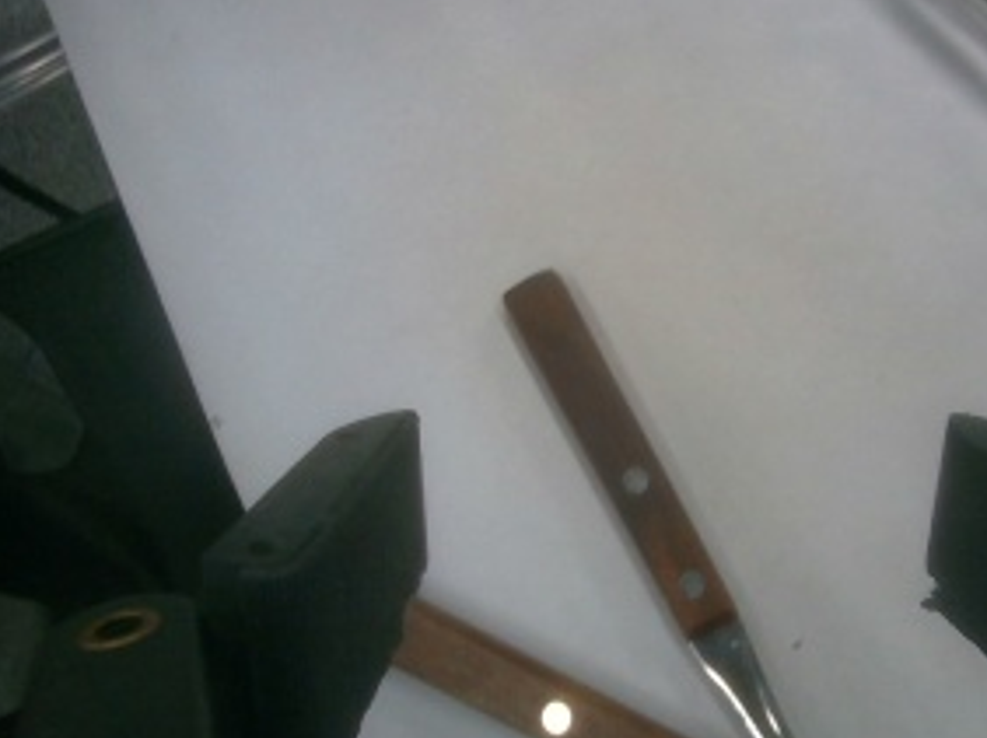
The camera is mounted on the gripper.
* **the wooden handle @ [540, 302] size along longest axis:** 98 mm
